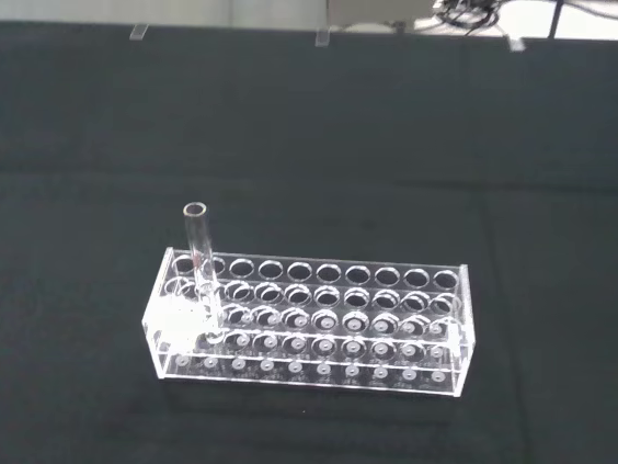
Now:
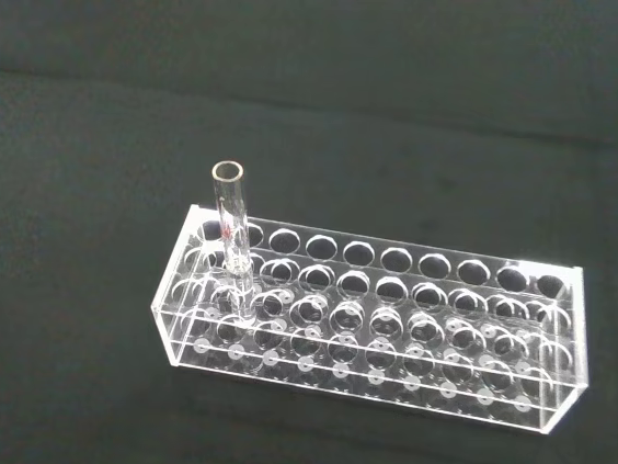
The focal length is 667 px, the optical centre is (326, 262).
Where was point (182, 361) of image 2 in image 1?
[168, 372]
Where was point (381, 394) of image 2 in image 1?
[329, 379]
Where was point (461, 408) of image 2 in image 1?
[392, 384]
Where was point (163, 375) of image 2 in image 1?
[153, 386]
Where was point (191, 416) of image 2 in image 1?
[178, 413]
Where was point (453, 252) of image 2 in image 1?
[371, 263]
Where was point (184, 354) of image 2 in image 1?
[169, 366]
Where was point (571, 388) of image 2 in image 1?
[465, 347]
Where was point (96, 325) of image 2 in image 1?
[95, 353]
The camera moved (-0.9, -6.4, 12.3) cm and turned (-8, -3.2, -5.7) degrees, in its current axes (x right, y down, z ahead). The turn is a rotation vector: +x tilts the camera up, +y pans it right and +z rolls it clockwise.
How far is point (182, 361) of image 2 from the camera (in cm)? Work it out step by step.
Same point in image 1: (168, 372)
Lens distortion: small
Corrected for the turn = (168, 372) rotated by (8, 3.2, 5.7) degrees = (203, 263)
Parallax in y = 263 - 361 = -98 px
Pixels from centre = 263 - 262 = 1 px
Depth = (focal length * move down - pixels from centre * move ahead) / parallax = (667 * (-6.4) - 1 * 12.3) / (-98) = (-4268.8 - 12.3) / (-98) = -4281.1 / (-98) = 43.7 cm
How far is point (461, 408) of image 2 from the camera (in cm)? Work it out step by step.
Same point in image 1: (392, 384)
Lens distortion: small
Corrected for the turn = (392, 384) rotated by (8, 3.2, 5.7) degrees = (421, 298)
Parallax in y = 298 - 408 = -110 px
Pixels from centre = 298 - 262 = 36 px
Depth = (focal length * move down - pixels from centre * move ahead) / parallax = (667 * (-6.4) - 36 * 12.3) / (-110) = (-4268.8 - 442.8) / (-110) = -4711.6 / (-110) = 42.8 cm
